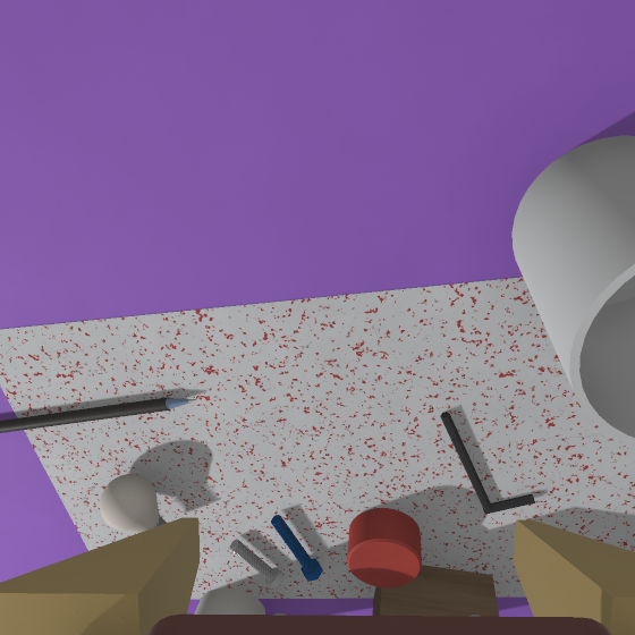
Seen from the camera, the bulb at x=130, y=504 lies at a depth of 354 mm.
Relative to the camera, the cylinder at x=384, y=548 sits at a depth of 353 mm.
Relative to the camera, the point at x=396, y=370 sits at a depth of 318 mm.
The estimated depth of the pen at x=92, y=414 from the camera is 349 mm.
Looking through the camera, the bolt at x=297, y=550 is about 388 mm away.
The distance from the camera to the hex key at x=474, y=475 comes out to 344 mm.
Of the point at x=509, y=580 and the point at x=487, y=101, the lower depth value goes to the point at x=487, y=101.
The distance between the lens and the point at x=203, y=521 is 397 mm.
